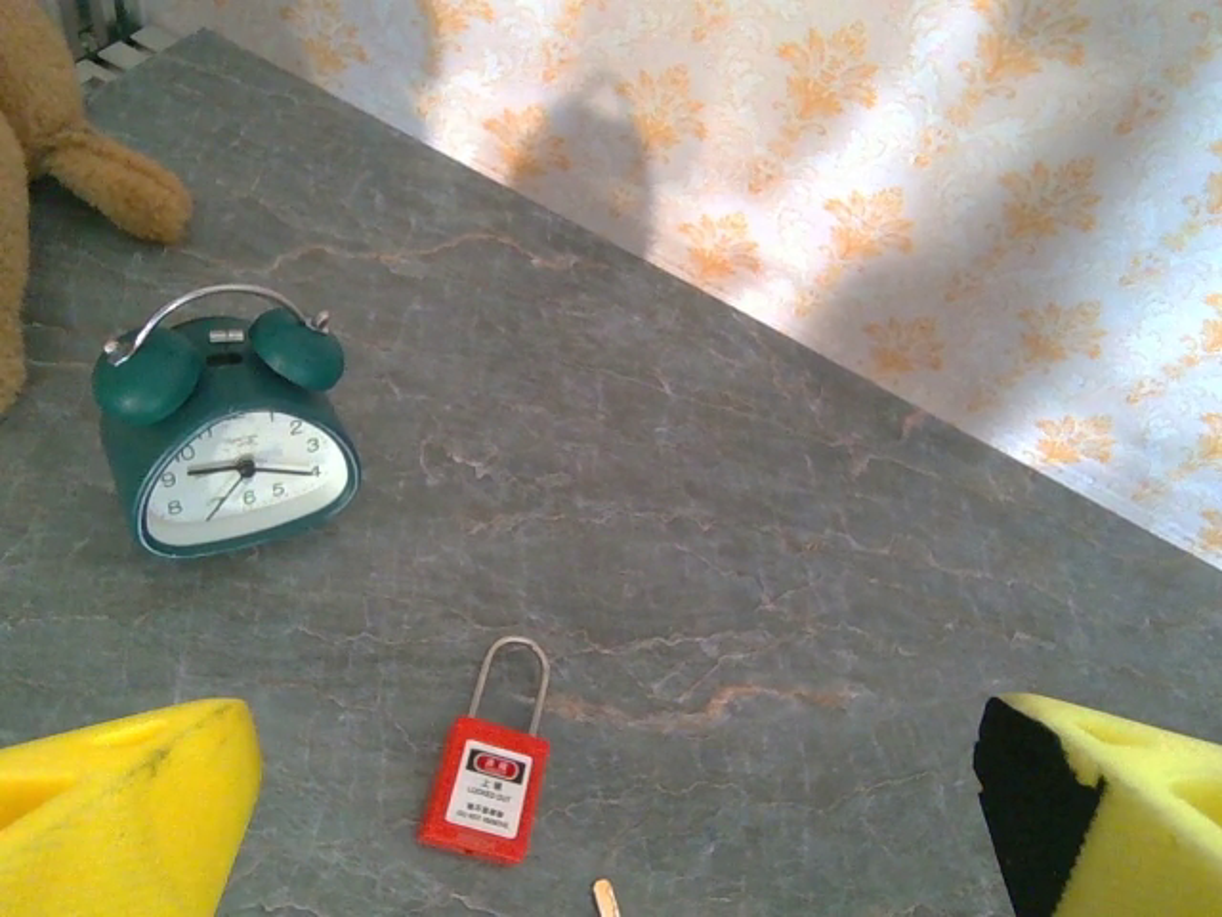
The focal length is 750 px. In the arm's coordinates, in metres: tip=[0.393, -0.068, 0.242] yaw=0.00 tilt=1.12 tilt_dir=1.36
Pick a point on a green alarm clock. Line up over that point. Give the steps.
Green alarm clock: at (230, 444)
Spot straight below the gripper: (362, 903)
Offset right in the picture: about -0.082 m
Offset up in the picture: about 0.140 m
Picture right, in the arm's axes = (cos(yaw), sin(yaw)) = (cos(0.00), sin(0.00)) = (1.000, 0.000)
Picture up, in the arm's axes = (-sin(yaw), cos(yaw)) = (0.000, 1.000)
Move = offset right * picture right + offset up * picture up = -0.082 * (1.000, 0.000) + 0.140 * (0.000, 1.000) = (-0.082, 0.140) m
Target = tip + move = (0.393, -0.068) + (-0.082, 0.140) = (0.311, 0.072) m
Distance to move = sqrt((-0.082)^2 + 0.140^2) = 0.162 m
Lined up before the move (within 0.02 m)? 0.162 >= 0.02, so no
